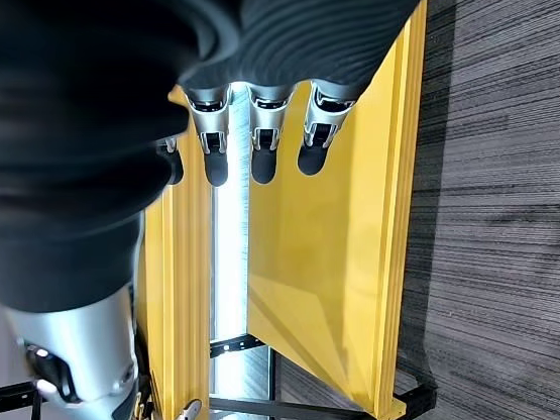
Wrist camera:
[request] Estimate the camera's range to the point at column 526, row 220. (Unit: cm)
[reply] 48.5
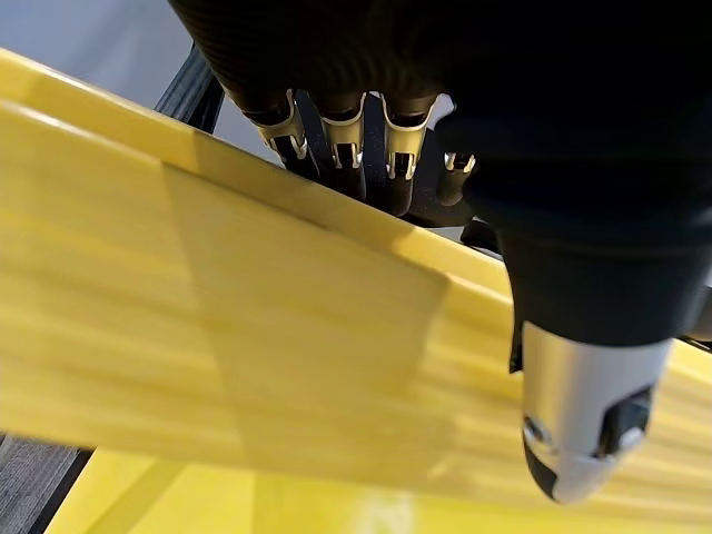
[request] Estimate the camera's range to the point at column 480, row 159. (Unit: cm)
[reply] 7.0
